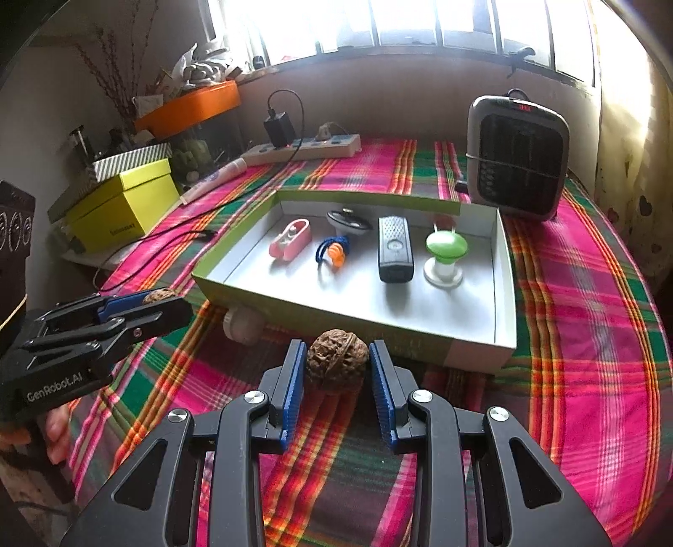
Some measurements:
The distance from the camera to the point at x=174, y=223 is 37.0 cm.
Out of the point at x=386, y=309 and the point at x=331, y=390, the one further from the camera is the point at x=386, y=309.
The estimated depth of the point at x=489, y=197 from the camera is 23.6 cm.
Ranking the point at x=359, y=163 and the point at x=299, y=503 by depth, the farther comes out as the point at x=359, y=163.
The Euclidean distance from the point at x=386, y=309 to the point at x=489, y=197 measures 18.1 cm.
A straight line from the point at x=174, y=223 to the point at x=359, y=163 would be 32.7 cm long.
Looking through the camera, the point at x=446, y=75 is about 37.5 cm away.
